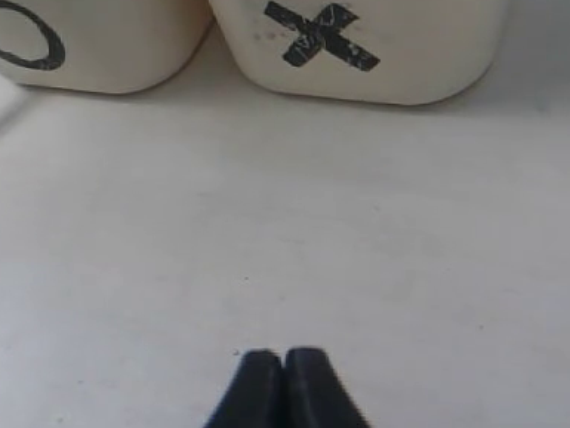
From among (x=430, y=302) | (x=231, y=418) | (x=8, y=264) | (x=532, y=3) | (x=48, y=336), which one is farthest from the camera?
(x=532, y=3)

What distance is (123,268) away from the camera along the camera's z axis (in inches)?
14.98

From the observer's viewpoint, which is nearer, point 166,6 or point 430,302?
point 430,302

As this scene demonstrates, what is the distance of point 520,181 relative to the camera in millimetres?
359

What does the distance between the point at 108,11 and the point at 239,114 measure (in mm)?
93

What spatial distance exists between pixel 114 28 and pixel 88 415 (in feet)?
0.666

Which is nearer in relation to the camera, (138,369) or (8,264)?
(138,369)

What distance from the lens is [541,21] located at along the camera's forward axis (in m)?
0.423

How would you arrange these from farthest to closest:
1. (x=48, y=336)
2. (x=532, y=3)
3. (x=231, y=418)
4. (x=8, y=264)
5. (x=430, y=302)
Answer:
(x=532, y=3), (x=8, y=264), (x=48, y=336), (x=430, y=302), (x=231, y=418)

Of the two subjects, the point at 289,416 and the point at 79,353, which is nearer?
the point at 289,416

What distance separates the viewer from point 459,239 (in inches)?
13.66

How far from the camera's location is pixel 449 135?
0.387m

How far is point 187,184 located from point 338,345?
135 mm

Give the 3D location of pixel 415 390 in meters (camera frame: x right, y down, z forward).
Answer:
(0.055, 0.074, 0.307)

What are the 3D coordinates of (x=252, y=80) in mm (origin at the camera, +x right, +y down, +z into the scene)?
(-20, -82, 446)

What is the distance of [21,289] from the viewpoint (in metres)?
0.388

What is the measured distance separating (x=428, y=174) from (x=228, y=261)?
0.112 meters

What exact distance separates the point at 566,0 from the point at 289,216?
0.212 metres

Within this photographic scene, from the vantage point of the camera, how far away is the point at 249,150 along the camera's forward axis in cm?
41.3

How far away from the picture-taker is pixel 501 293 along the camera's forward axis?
1.066 feet

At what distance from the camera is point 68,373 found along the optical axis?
350mm

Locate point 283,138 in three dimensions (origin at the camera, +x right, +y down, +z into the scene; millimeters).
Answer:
(-1, -43, 412)

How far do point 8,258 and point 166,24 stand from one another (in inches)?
6.25
